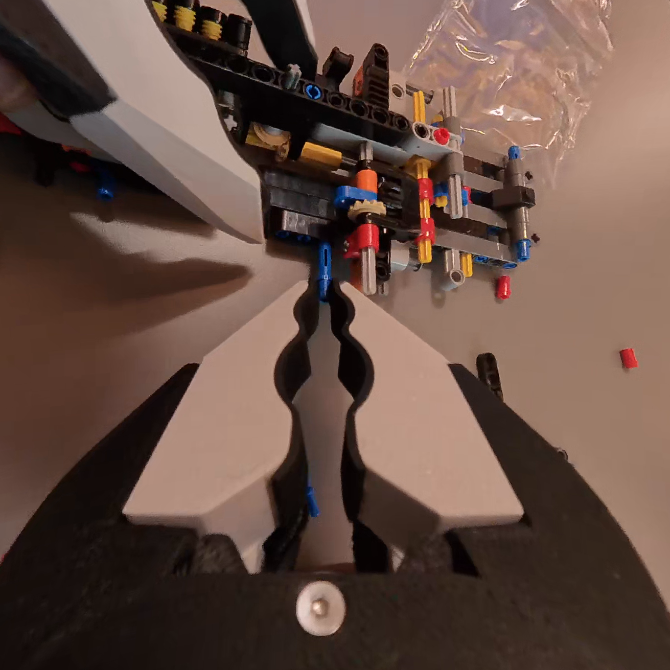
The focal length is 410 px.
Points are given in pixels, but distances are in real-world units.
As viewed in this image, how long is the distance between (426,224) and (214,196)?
7.7 cm

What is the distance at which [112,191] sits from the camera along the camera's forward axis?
0.421ft

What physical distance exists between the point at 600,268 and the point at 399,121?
149 millimetres

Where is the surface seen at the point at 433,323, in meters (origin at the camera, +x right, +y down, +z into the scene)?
(0.041, -0.005, 0.175)

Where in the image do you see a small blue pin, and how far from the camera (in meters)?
(324, 266), 0.148 meters

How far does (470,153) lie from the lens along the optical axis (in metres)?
0.185

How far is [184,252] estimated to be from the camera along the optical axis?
13.9 cm

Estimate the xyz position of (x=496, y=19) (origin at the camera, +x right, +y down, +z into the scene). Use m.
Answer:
(0.088, -0.173, 0.222)

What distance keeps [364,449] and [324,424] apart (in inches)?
2.94

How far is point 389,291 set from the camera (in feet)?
0.553

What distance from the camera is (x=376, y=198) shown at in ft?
0.454

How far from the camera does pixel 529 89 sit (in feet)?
0.733

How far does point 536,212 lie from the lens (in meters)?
0.211

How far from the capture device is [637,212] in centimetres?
24.4
